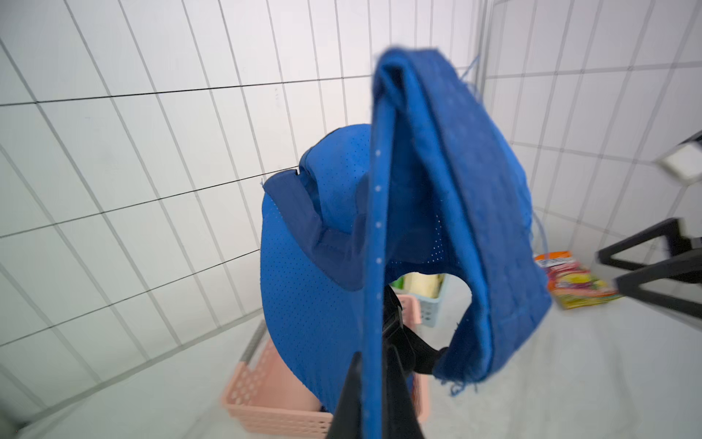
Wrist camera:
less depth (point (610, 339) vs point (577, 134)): point (610, 339)
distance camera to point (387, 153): 7 centimetres
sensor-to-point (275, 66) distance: 45 centimetres
